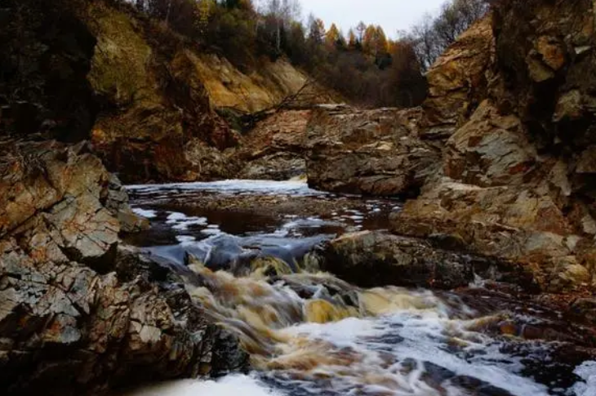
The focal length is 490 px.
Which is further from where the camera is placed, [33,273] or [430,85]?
[430,85]

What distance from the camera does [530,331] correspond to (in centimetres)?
582

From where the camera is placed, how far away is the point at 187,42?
3399 cm

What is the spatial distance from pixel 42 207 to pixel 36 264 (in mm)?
636

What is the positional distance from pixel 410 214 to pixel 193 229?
4.69 m

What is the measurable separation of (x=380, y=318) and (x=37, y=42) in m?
11.0

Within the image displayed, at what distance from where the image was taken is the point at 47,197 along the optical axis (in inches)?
166

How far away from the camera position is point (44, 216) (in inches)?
160

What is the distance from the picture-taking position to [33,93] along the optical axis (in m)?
10.5

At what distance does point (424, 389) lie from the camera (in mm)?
4709

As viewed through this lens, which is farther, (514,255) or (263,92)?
(263,92)

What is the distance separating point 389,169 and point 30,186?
51.3 feet

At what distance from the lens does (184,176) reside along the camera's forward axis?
22.8 m

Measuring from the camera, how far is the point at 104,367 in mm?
3726

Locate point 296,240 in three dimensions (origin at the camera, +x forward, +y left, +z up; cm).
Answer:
(976, 2, -85)

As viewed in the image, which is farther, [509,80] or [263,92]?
[263,92]

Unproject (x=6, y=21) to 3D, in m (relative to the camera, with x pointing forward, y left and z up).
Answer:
(10.75, 6.31, 3.82)

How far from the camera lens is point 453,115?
1927 centimetres

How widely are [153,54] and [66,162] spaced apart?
67.1 ft

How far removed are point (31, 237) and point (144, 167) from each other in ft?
59.4

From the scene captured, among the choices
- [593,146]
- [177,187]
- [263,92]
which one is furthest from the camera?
[263,92]

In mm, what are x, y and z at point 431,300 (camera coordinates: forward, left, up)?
(7062, -1948, -1501)

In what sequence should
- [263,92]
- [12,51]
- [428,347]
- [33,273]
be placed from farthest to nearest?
[263,92], [12,51], [428,347], [33,273]
